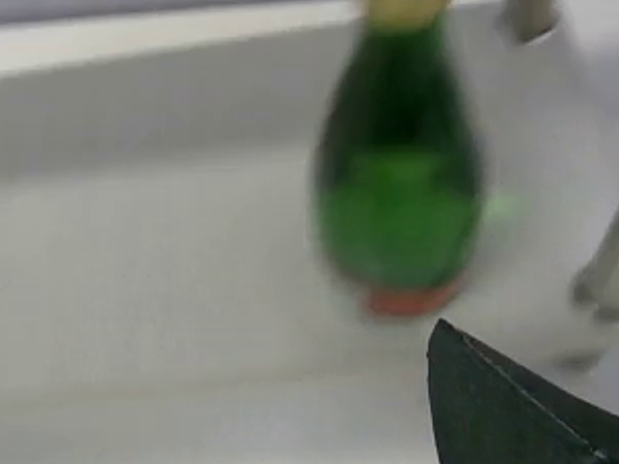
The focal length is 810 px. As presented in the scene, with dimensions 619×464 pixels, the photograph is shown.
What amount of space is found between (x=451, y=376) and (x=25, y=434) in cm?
33.2

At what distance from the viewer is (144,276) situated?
376 mm

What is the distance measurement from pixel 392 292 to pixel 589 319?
92mm

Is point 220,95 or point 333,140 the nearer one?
point 333,140

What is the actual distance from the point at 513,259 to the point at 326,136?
13.1 centimetres

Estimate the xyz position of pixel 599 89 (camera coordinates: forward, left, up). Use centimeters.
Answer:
(48.8, -16.7, 8.2)

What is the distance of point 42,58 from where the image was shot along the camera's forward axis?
0.528 m

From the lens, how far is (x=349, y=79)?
259mm

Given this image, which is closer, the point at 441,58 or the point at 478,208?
the point at 441,58

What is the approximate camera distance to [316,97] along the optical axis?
1.378ft

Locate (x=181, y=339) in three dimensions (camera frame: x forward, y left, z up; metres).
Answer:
(0.360, 0.058, -0.049)

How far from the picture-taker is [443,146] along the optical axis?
0.878ft

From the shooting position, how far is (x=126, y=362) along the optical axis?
14.02 inches

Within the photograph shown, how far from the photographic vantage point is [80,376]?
354 millimetres

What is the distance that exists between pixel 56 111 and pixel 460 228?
239 mm

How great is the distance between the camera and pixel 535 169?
39.0 cm

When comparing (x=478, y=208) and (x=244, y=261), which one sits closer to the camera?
(x=478, y=208)

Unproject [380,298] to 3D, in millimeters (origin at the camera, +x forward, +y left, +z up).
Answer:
(328, -28, -27)

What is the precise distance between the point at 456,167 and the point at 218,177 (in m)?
0.156

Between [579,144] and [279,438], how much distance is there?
20.1 centimetres

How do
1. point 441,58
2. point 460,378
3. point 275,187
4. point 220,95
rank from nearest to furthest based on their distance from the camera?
point 460,378 → point 441,58 → point 275,187 → point 220,95

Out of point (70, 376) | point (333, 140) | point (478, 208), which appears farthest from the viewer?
point (70, 376)

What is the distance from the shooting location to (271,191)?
1.292ft
